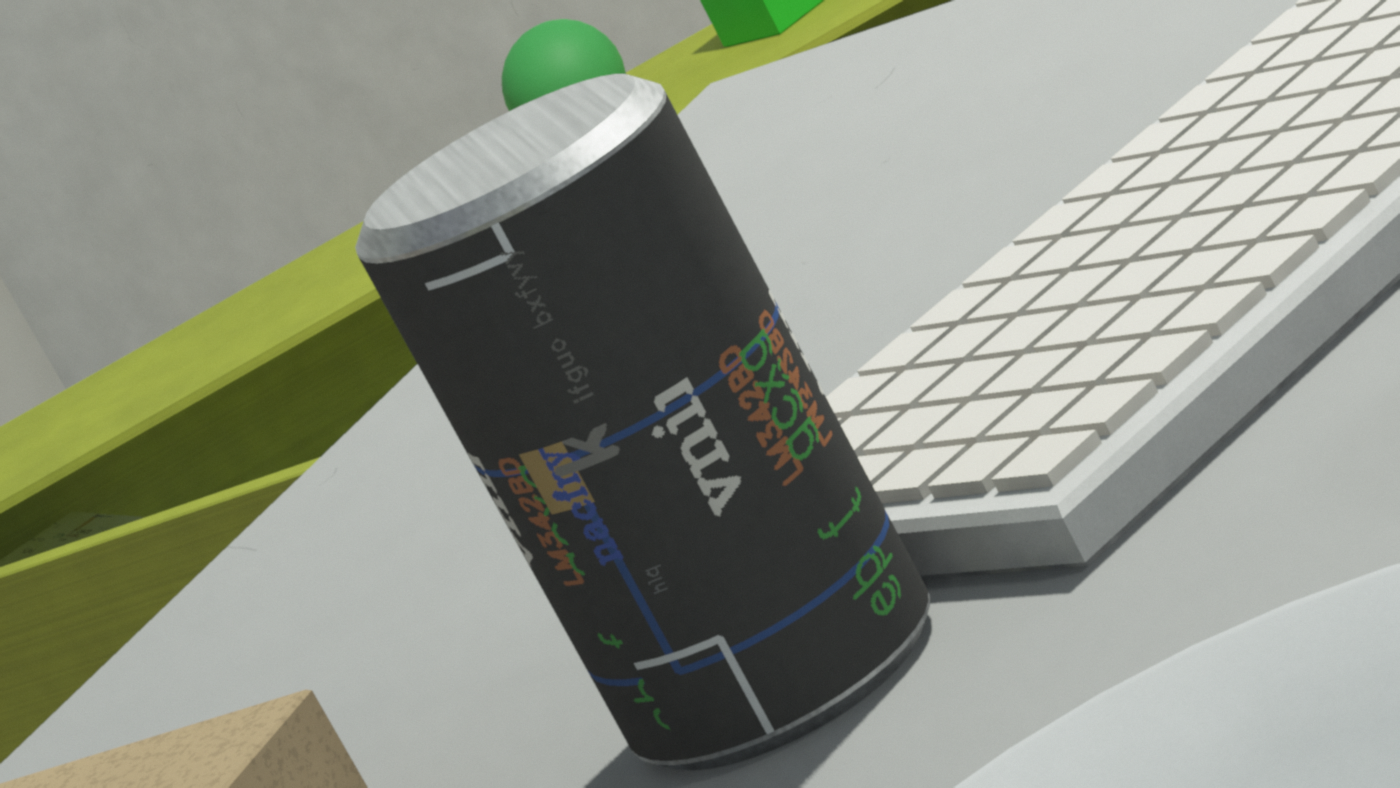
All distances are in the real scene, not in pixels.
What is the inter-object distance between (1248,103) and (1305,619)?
31.7 centimetres

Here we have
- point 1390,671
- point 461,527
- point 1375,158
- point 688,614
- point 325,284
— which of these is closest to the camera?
point 1390,671

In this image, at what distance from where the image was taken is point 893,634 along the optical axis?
0.861 metres

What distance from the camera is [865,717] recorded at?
0.851 m

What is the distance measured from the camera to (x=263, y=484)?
209.1 centimetres

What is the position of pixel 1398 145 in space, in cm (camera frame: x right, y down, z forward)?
(14.8, -5.3, 95.4)

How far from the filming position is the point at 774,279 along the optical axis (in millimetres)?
1156

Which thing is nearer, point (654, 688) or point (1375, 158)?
point (654, 688)

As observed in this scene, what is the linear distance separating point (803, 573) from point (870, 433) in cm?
10.3

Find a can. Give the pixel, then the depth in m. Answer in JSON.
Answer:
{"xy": [646, 423], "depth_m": 0.835}

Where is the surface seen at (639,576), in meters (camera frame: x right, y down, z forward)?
(-0.011, 0.034, 0.845)

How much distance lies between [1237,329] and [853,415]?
0.100m

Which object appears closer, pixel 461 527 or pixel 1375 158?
pixel 1375 158

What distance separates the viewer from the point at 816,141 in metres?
1.263

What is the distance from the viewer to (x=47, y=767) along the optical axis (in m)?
1.077

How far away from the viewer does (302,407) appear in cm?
250.4

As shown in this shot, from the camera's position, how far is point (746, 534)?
2.767 feet

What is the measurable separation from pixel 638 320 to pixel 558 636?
166 mm
